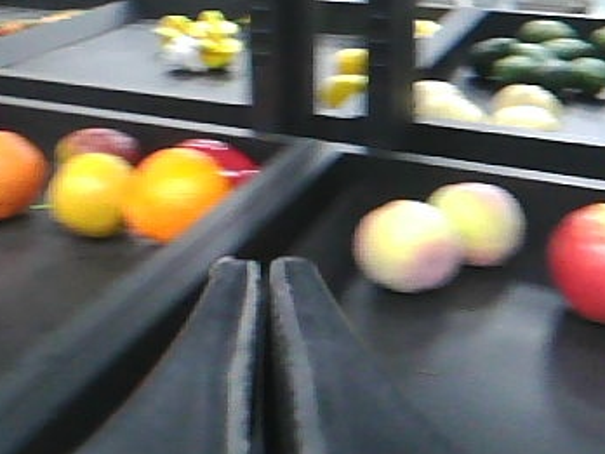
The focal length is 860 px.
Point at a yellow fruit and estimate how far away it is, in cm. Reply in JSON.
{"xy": [89, 183], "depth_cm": 82.0}
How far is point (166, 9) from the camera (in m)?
1.908
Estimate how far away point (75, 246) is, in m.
0.834
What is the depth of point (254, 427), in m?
0.101
